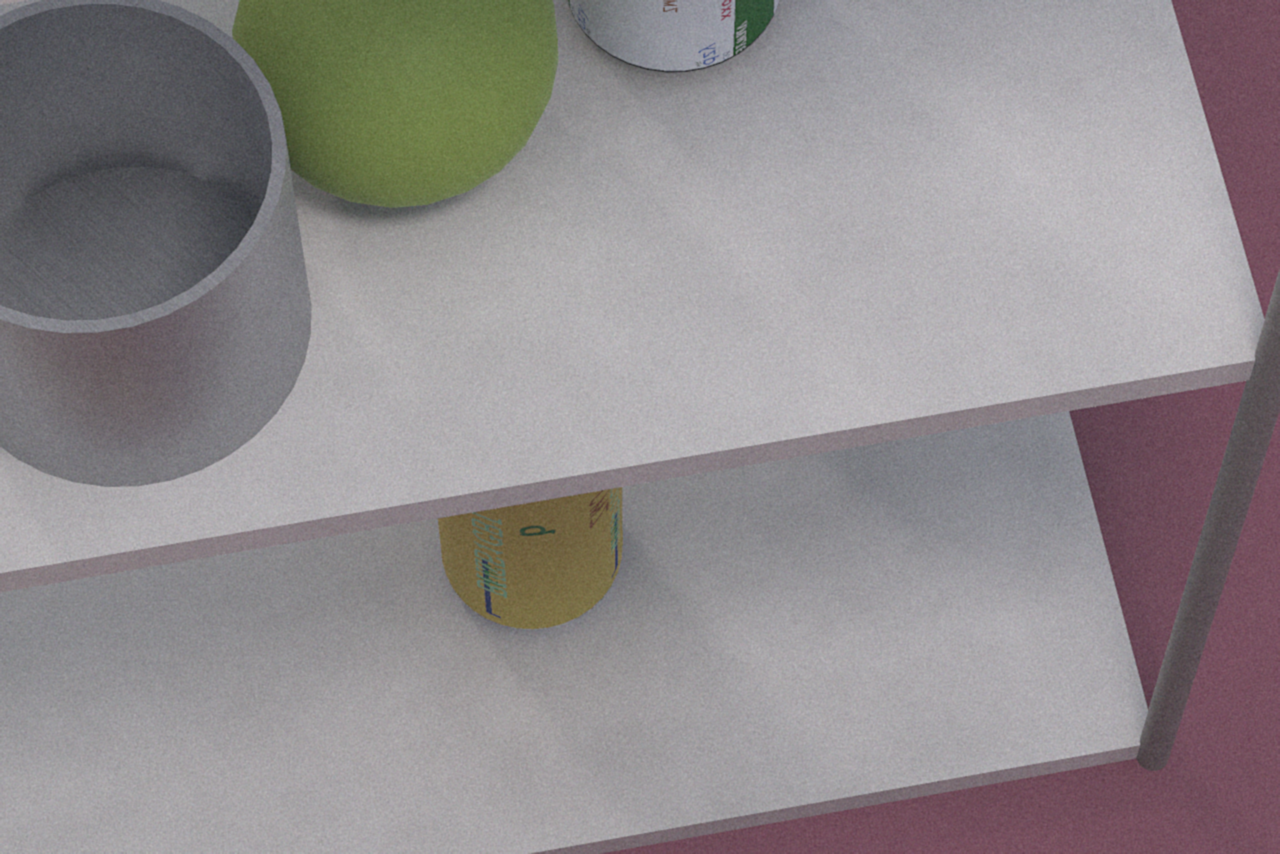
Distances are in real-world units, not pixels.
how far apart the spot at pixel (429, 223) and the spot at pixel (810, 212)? 3.6 inches
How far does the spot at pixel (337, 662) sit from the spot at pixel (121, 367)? 12.0 inches
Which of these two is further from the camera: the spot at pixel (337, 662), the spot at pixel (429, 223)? the spot at pixel (337, 662)
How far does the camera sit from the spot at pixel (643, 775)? 45.0 inches
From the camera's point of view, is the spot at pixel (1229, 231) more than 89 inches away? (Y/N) N
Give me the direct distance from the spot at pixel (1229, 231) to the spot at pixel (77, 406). 10.8 inches
